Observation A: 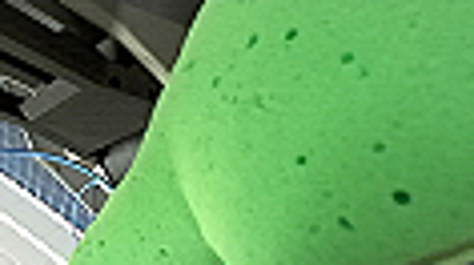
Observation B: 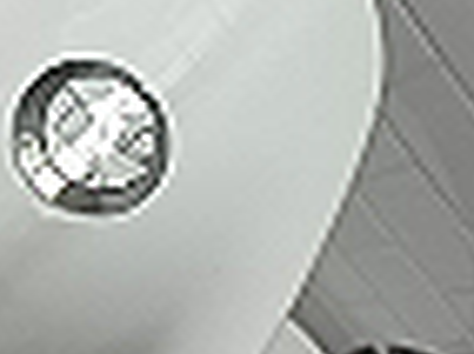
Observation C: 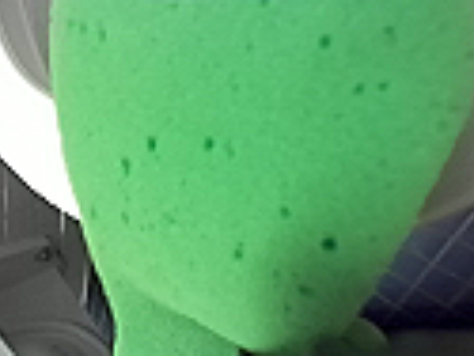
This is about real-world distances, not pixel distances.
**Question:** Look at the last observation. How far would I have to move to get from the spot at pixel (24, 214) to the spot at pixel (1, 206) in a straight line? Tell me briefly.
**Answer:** ~6.9 centimetres

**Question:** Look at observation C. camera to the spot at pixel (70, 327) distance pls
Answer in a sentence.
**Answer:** The spot at pixel (70, 327) sits about 84.7 centimetres away.

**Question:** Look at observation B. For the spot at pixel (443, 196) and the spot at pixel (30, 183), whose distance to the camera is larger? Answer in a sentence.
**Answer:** The spot at pixel (443, 196) is further away.

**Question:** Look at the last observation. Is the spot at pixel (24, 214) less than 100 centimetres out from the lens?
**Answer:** yes

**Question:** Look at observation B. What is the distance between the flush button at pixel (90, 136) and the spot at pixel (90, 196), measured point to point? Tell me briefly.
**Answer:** Looks like 2.2 centimetres.

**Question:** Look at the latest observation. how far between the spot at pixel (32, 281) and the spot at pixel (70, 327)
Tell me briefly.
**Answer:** ~17.6 centimetres

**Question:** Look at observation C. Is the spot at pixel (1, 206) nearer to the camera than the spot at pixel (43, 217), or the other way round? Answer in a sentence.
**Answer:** The spot at pixel (1, 206) sits closer.

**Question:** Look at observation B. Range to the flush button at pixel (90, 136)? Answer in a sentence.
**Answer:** I'd estimate 21.7 centimetres.

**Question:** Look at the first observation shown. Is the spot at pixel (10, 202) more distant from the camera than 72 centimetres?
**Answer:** yes

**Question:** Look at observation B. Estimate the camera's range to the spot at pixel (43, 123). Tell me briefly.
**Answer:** Somewhere near 20.8 centimetres.

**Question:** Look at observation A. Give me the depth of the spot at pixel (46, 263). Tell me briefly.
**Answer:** About 92.0 centimetres.

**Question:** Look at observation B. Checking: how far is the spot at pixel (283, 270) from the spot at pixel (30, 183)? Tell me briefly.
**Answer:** Around 11.0 centimetres.

